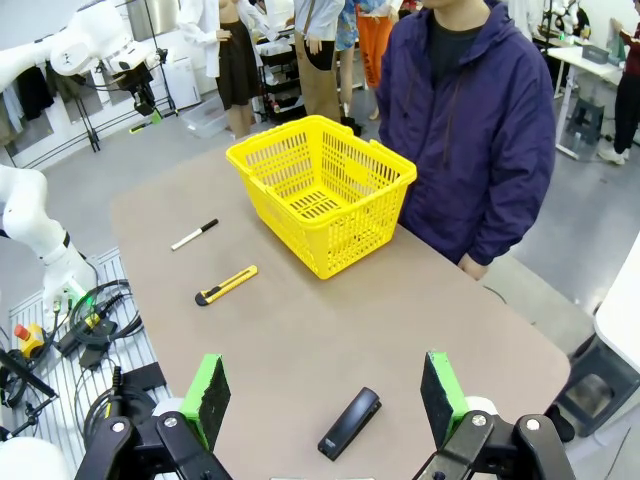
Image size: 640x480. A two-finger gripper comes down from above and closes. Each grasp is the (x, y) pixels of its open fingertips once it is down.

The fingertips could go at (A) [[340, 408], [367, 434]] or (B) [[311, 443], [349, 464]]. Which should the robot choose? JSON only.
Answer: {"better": "A", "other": "off_balance"}

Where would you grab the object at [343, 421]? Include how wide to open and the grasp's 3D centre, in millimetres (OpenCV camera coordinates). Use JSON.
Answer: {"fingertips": [[335, 416], [363, 437]], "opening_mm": 55, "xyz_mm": [43, 265, 494]}

